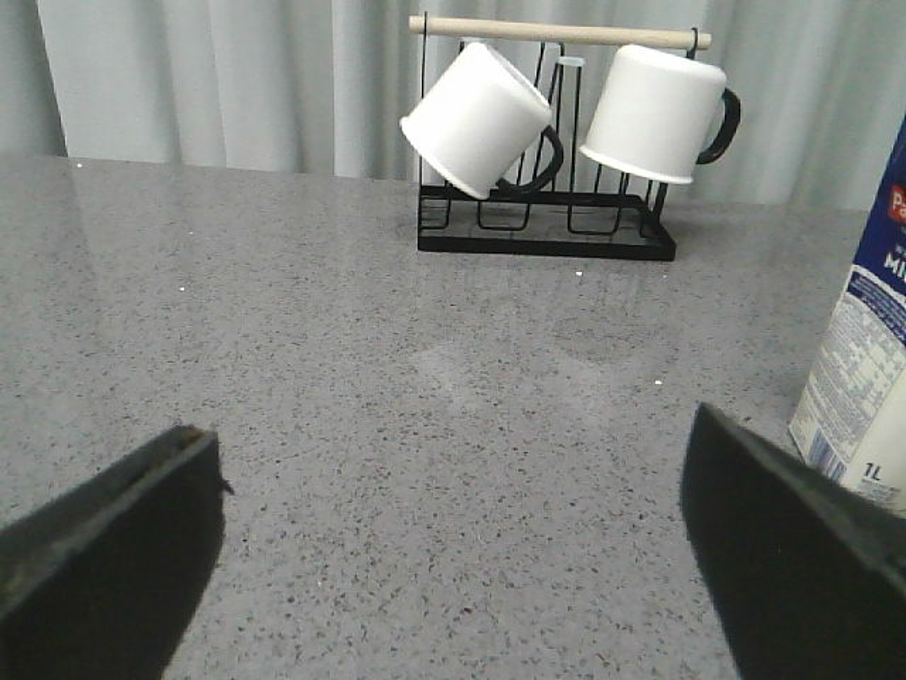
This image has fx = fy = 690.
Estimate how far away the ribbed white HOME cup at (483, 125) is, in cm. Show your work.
True span: about 8.3 cm
Endpoints: (436, 84), (518, 156)
Span in pixels = sqrt((518 - 436)^2 + (156 - 84)^2) = 109 px
Distance = focal length * true span / span in pixels = 690 * 8.3 / 109 = 52.5 cm
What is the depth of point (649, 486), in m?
0.360
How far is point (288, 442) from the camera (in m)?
0.375
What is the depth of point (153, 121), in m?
0.737
